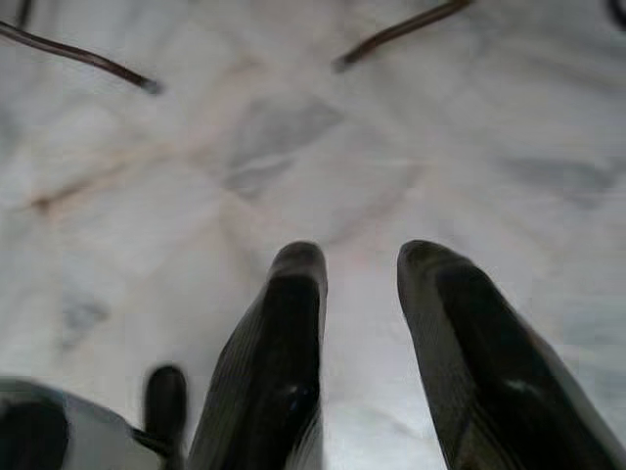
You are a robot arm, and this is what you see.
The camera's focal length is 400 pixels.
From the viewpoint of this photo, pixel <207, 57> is 825 mm away.
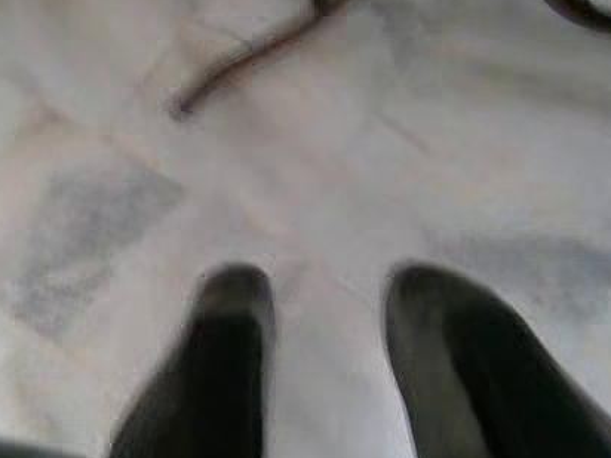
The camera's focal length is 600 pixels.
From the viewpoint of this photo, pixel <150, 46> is 813 mm away.
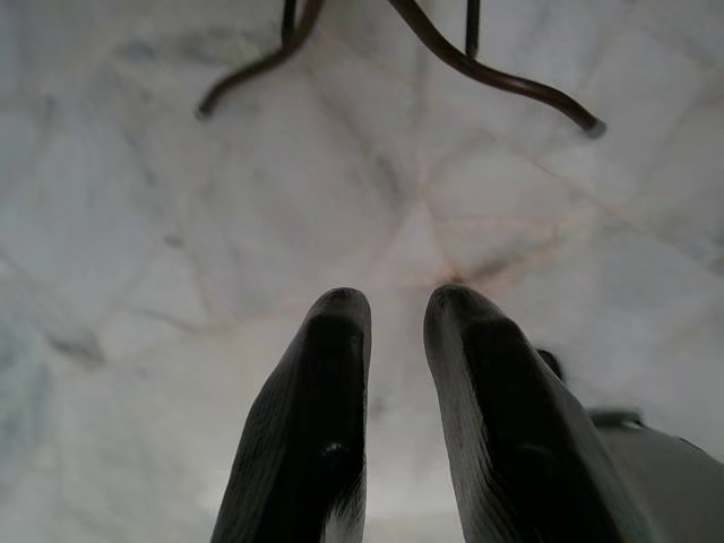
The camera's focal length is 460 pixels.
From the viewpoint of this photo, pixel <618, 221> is 658 mm away.
